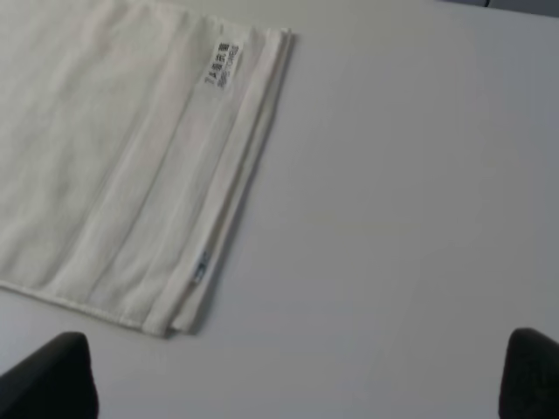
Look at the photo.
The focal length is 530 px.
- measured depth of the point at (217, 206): 0.44 m
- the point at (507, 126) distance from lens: 0.50 m
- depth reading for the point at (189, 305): 0.40 m
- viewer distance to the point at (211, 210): 0.44 m
